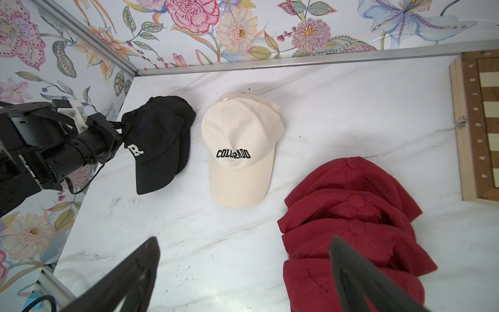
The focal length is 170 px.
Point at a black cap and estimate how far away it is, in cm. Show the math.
Location: (151, 139)
Endpoints: (146, 103), (167, 183)
Apparent size = √((167 − 146)² + (183 − 103)²) = 83 px
Real size ≈ 20.7 cm
Depth = focal length × real size ÷ apparent size = 170 × 20.7 ÷ 83 = 42.4 cm
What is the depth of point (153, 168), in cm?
46.1
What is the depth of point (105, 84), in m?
0.69
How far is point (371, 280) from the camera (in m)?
0.07
